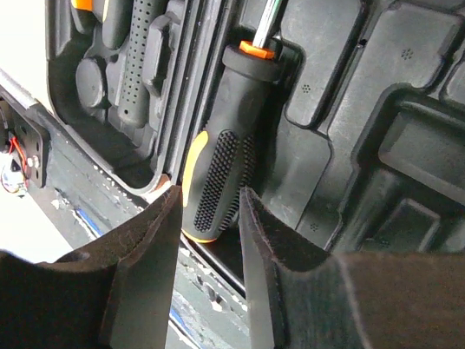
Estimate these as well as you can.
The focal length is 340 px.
<question>In standard image coordinates, is the x value of the tool case @ (380, 135) greater than half the image width?</question>
<answer>yes</answer>
<question>Suppose a fan blew on the tool case @ (380, 135) from the side that faces the centre of the picture. Which way would it get pushed, left or right?</question>
<answer>right</answer>
